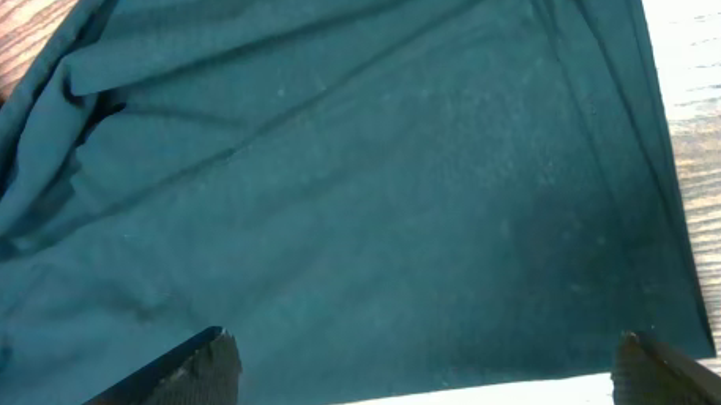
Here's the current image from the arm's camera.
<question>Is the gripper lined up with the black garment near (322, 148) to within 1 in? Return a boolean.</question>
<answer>false</answer>
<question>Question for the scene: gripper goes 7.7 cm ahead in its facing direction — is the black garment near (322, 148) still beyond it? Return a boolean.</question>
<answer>true</answer>
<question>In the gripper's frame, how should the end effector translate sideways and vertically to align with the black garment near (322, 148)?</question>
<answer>2.0 in left and 1.0 in down</answer>
